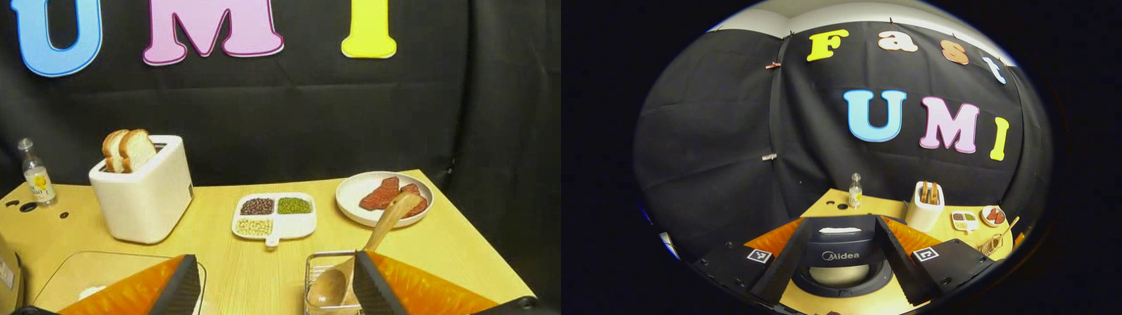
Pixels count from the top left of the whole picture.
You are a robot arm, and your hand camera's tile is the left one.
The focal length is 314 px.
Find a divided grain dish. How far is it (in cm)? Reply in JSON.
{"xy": [275, 215], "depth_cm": 58.5}
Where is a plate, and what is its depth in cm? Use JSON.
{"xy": [351, 197], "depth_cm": 62.8}
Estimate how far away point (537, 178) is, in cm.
64.6
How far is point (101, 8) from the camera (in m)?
0.692
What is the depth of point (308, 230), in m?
0.529
